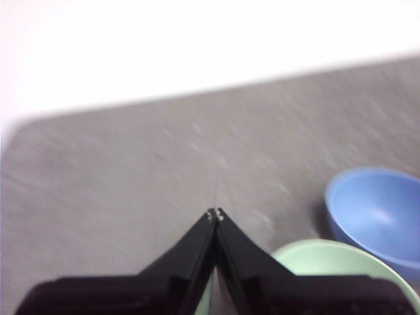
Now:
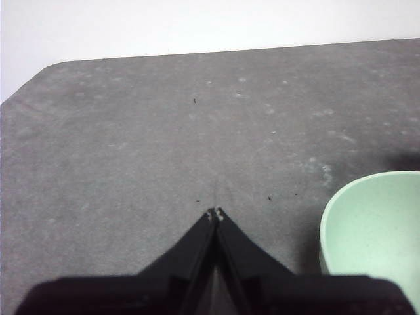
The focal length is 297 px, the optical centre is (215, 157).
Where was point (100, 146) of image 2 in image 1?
[84, 217]
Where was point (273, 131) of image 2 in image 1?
[226, 185]
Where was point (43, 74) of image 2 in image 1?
[15, 137]
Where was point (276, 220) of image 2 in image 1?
hidden
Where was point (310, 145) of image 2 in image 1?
[254, 197]
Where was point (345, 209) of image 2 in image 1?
hidden
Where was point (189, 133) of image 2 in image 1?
[158, 194]
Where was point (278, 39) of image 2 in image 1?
[226, 82]
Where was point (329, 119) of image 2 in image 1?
[269, 168]
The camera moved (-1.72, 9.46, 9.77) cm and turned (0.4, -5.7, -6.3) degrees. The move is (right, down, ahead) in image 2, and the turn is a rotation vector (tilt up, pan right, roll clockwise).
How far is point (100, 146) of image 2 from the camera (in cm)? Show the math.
Match in image 1: (84, 217)
Lens distortion: small
Without the rotation = (84, 217) rotated by (-0.4, 5.7, 6.3) degrees = (112, 204)
Shift in y = 204 − 146 = 58 px
Pixels from centre = 204 − 157 = 47 px
Depth = (focal length × move down − pixels from centre × move ahead) / shift = (297 × 9.46 − 47 × 9.77) / 58 = (2809.62 − 459.19) / 58 = 2350.43 / 58 = 40.5 cm
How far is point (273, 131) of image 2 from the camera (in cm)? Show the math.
Match in image 1: (226, 185)
Lens distortion: small
Without the rotation = (226, 185) rotated by (-0.4, 5.7, 6.3) degrees = (252, 190)
Shift in y = 190 − 131 = 59 px
Pixels from centre = 190 − 157 = 33 px
Depth = (focal length × move down − pixels from centre × move ahead) / shift = (297 × 9.46 − 33 × 9.77) / 59 = (2809.62 − 322.41) / 59 = 2487.21 / 59 = 42.2 cm
